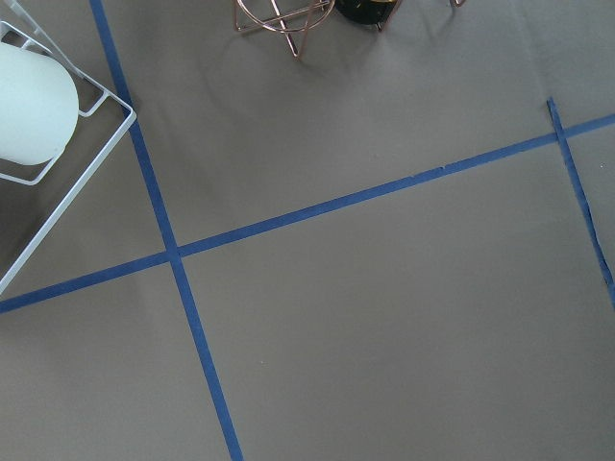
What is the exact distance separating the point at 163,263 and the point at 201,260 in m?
0.032

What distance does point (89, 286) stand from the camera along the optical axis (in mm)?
384

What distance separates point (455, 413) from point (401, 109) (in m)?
0.295

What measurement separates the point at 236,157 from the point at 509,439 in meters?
0.374

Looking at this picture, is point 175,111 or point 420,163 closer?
point 175,111

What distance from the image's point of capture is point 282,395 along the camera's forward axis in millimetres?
402

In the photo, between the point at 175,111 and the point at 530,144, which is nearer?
the point at 175,111

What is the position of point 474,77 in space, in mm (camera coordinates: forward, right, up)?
(448, 167, 157)

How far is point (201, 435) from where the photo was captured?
0.389m

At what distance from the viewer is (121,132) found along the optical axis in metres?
0.391

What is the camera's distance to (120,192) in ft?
1.290

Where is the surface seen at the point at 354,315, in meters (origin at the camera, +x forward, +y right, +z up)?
(0.416, 0.043, -0.077)

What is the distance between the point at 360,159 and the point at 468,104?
4.96 inches

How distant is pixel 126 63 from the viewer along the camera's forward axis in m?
0.401

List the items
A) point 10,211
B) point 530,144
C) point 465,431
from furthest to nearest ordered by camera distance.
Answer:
1. point 530,144
2. point 465,431
3. point 10,211

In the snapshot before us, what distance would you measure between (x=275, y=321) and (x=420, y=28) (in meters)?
0.319

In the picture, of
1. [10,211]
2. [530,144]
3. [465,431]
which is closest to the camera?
[10,211]

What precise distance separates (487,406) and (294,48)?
0.388m

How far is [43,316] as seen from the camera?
1.238 feet

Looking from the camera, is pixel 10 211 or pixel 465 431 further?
pixel 465 431

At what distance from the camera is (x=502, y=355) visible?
1.422 feet

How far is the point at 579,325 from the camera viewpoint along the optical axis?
1.466ft

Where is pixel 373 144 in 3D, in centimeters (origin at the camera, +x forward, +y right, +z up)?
(42.9, 6.3, 8.5)
